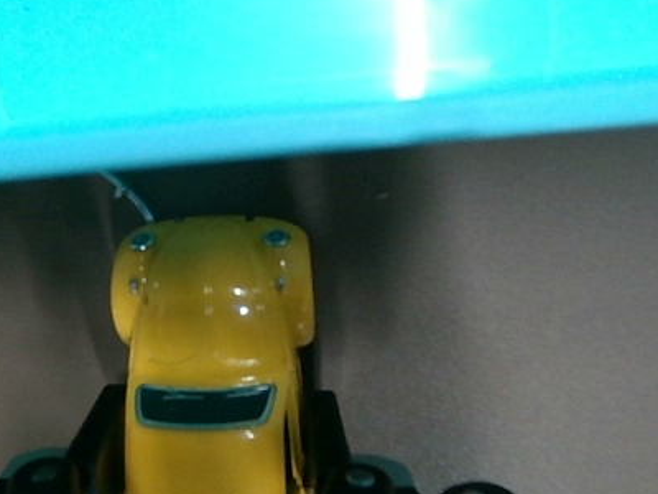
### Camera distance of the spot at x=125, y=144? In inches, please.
3.8 inches

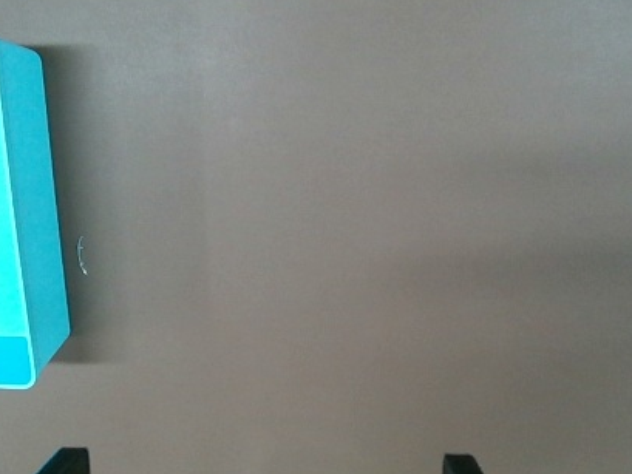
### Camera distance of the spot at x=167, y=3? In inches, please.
22.7 inches

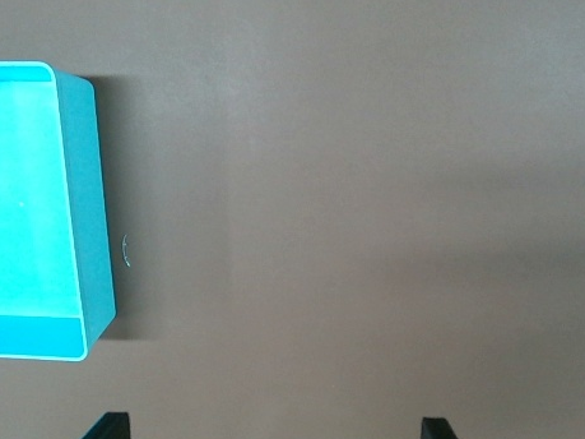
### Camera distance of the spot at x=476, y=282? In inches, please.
24.1 inches

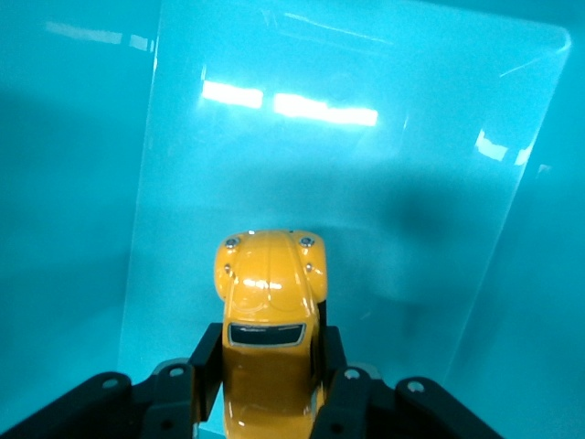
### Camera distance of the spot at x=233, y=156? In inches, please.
8.9 inches

